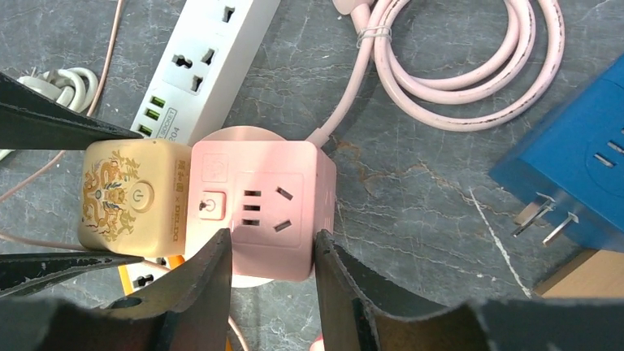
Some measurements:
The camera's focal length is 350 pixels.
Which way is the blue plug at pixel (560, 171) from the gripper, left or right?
Hmm, right.

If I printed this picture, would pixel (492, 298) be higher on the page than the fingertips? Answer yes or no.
No.

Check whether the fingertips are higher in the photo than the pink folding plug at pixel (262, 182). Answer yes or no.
No.

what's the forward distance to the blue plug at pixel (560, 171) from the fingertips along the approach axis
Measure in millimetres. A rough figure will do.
Still 16 millimetres.

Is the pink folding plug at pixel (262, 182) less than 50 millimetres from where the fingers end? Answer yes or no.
yes

